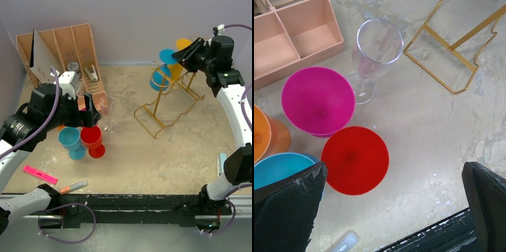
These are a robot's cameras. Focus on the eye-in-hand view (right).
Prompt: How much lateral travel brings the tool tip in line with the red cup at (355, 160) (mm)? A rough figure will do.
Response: 63 left

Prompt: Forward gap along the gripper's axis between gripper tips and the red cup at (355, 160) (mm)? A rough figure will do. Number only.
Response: 80

